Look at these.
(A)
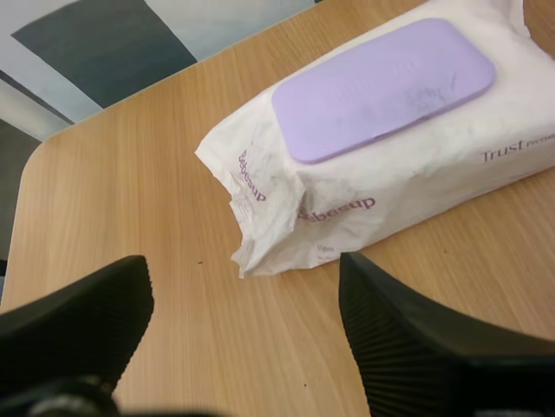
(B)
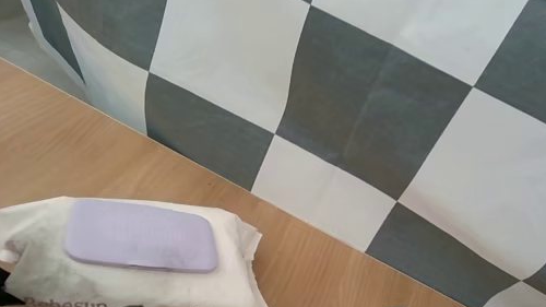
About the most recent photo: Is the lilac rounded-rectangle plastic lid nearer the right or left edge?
left
